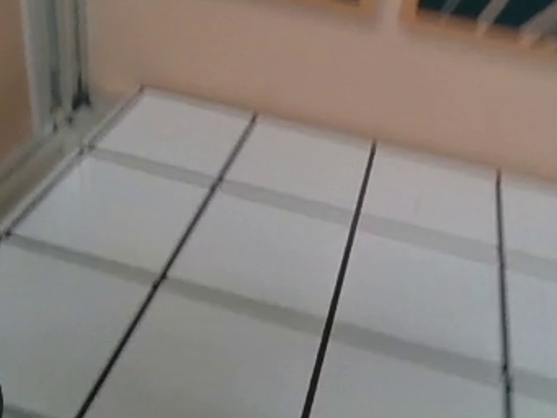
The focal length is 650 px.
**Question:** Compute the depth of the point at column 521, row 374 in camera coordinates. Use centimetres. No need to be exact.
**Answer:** Roughly 36 centimetres

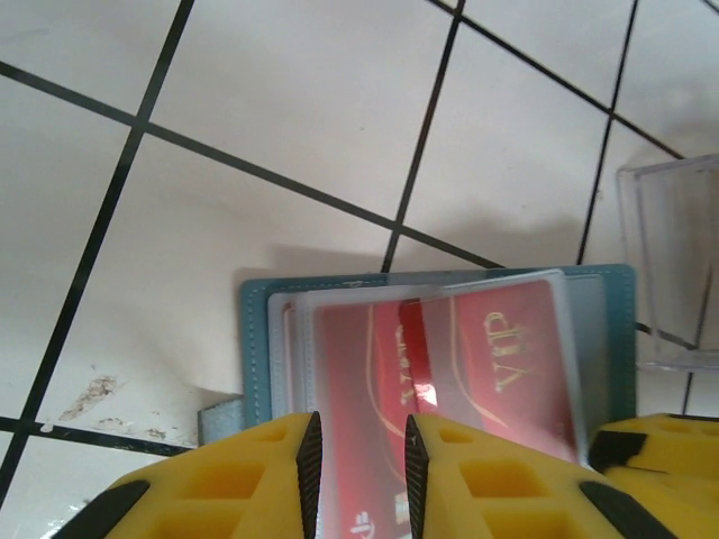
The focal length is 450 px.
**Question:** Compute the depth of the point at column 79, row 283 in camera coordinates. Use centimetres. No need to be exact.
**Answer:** Roughly 14 centimetres

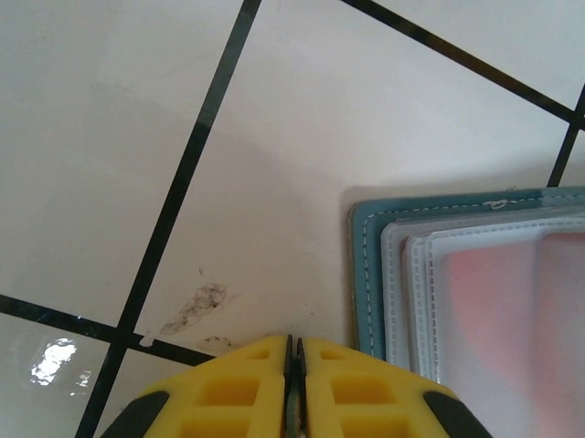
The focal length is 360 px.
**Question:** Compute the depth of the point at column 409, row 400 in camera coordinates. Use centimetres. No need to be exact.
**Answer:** Roughly 6 centimetres

